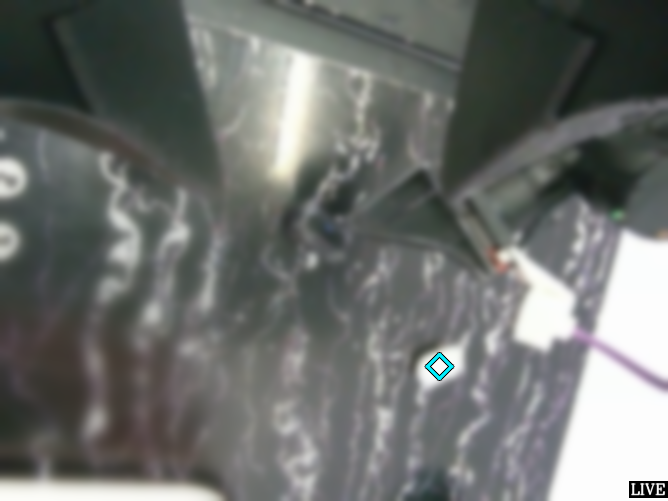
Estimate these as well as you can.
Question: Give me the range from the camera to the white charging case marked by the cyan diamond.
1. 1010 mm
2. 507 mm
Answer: 2.

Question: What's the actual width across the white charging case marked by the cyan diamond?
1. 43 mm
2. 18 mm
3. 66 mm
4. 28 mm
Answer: 1.

